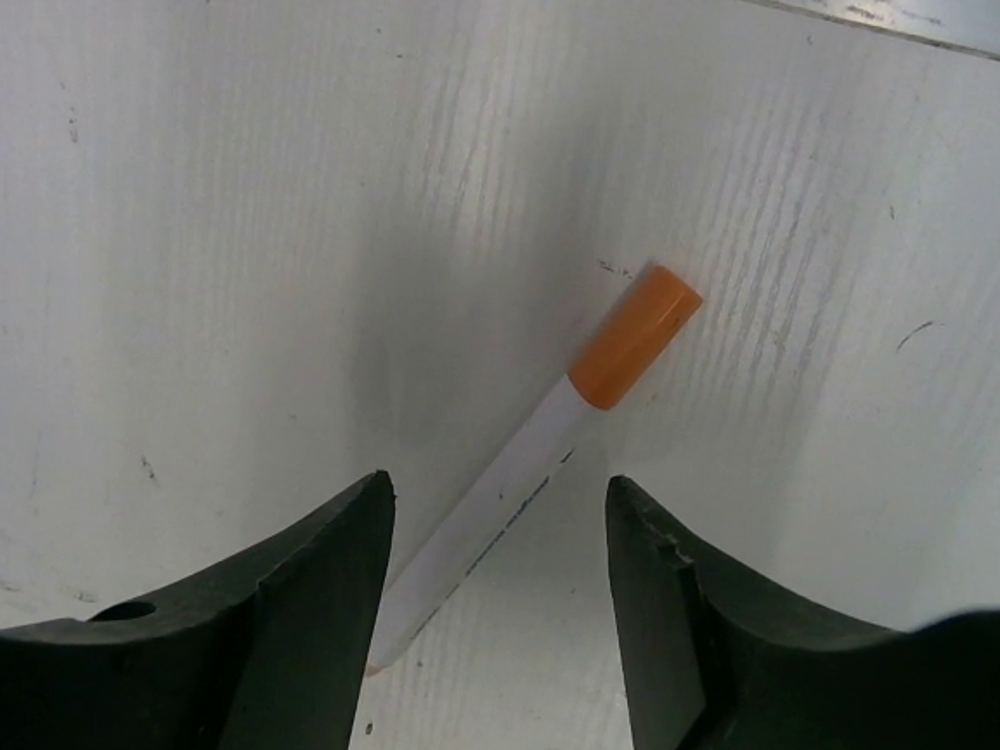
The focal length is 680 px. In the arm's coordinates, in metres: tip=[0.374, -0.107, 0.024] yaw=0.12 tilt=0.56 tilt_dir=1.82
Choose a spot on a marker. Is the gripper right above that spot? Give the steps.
Marker: pixel (659, 303)
Going straight down, the gripper lands at: (501, 483)
Error right in the picture ≈ 0.032 m
Error up in the picture ≈ 0.041 m
Picture right, in the arm's axes = (cos(yaw), sin(yaw)) = (cos(0.12), sin(0.12)) = (0.993, 0.120)
Picture up, in the arm's axes = (-sin(yaw), cos(yaw)) = (-0.120, 0.993)
Move = error right × picture right + error up × picture up = 0.032 × (0.993, 0.120) + 0.041 × (-0.120, 0.993) = (0.027, 0.045) m
New position = tip + move = (0.374, -0.107) + (0.027, 0.045) = (0.401, -0.062) m
Length of the move = √(0.027² + 0.045²) = 0.052 m
Lined up (within 0.02 m)? 0.052 ≥ 0.02, so no
